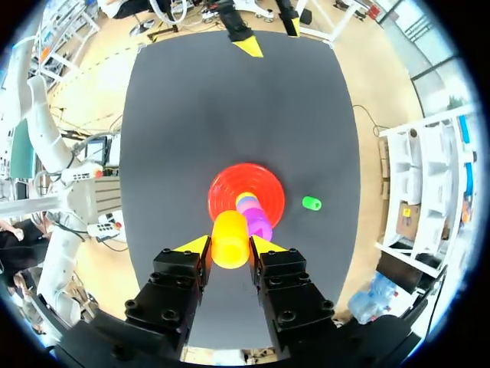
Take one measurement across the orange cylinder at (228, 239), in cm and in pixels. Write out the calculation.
Real size: about 2.6 cm
Edge pixels: (211, 239), (248, 239)
Apparent size = 248 - 211 = 37 px
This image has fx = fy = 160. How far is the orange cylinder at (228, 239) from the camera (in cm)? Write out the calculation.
Depth = focal length * real size / apparent size = 160 * 2.6 / 37 = 11.2 cm
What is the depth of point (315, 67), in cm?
35.9
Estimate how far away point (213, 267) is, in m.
0.368
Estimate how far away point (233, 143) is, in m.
0.365
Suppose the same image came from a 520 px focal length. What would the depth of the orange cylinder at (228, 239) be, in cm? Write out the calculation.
Depth = focal length * real size / apparent size = 520 * 2.6 / 37 = 36.5 cm
